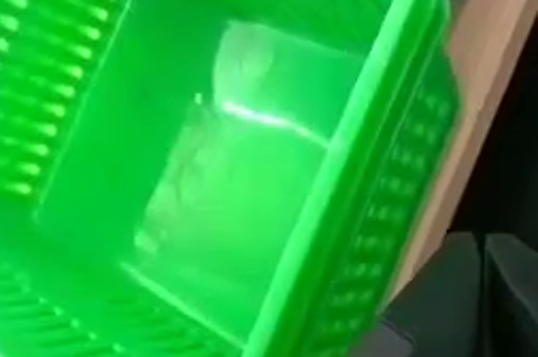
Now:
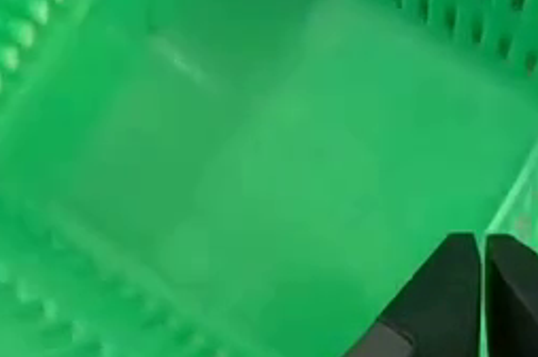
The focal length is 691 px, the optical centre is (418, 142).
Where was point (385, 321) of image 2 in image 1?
on the gripper
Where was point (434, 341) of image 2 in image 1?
on the gripper
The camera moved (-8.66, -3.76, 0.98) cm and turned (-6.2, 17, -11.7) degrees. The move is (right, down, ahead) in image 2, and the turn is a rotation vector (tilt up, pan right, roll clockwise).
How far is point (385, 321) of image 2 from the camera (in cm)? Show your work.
Same point in image 1: it moves with the camera, so can't triangulate
Depth ≈ 7.5 cm
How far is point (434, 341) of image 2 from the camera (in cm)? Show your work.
Same point in image 1: it moves with the camera, so can't triangulate
Depth ≈ 6.9 cm
